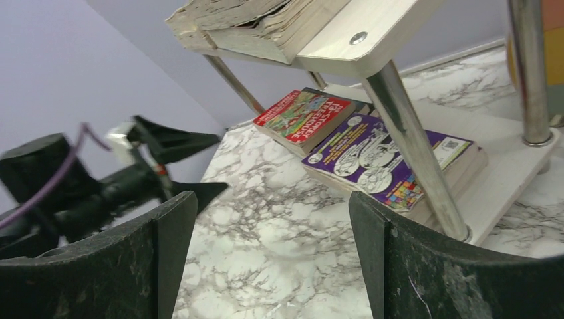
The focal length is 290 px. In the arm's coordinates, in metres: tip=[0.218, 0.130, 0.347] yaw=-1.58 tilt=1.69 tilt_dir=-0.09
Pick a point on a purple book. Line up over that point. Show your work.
Purple book: pixel (357, 156)
Where the gripper would land: below the picture
Gap right in the picture ≈ 0.006 m
Gap up in the picture ≈ 0.203 m
Picture right, in the arm's axes = (cos(yaw), sin(yaw)) = (cos(-1.58), sin(-1.58)) = (-0.009, -1.000)
Picture up, in the arm's axes = (-sin(yaw), cos(yaw)) = (1.000, -0.009)
Move = gap right × picture right + gap up × picture up = 0.006 × (-0.009, -1.000) + 0.203 × (1.000, -0.009) = (0.203, -0.008) m
New position = tip + move = (0.218, 0.130) + (0.203, -0.008) = (0.421, 0.122) m
Distance to move = √(0.203² + (-0.008)²) = 0.203 m
Lined up before the move (within 0.02 m)? 0.203 ≥ 0.02, so no
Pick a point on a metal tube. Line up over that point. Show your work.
Metal tube: pixel (384, 88)
Where the gripper would land: below the picture
Gap right in the picture ≈ 0.074 m
Gap up in the picture ≈ 0.079 m
Picture right, in the arm's axes = (cos(yaw), sin(yaw)) = (cos(-1.58), sin(-1.58)) = (-0.009, -1.000)
Picture up, in the arm's axes = (-sin(yaw), cos(yaw)) = (1.000, -0.009)
Move = gap right × picture right + gap up × picture up = 0.074 × (-0.009, -1.000) + 0.079 × (1.000, -0.009) = (0.078, -0.075) m
New position = tip + move = (0.218, 0.130) + (0.078, -0.075) = (0.296, 0.055) m
Distance to move = √(0.078² + (-0.075)²) = 0.108 m
Lined up before the move (within 0.02 m)? 0.108 ≥ 0.02, so no
